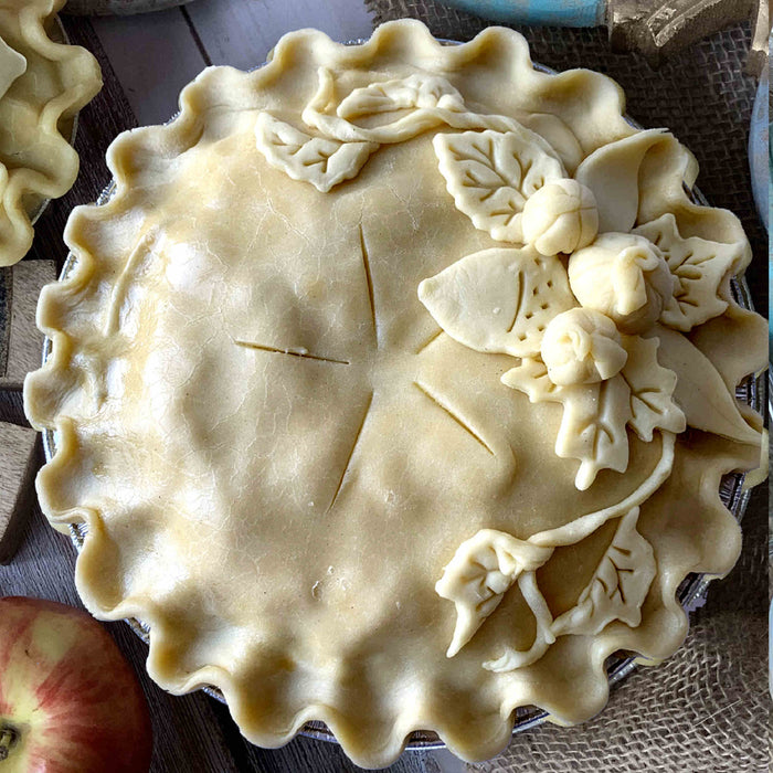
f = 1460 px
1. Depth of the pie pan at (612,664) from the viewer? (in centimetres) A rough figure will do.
48 centimetres
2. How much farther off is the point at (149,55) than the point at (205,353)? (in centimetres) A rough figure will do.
13 centimetres
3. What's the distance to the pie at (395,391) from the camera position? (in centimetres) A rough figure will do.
46 centimetres
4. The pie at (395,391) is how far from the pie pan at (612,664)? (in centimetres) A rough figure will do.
12 centimetres
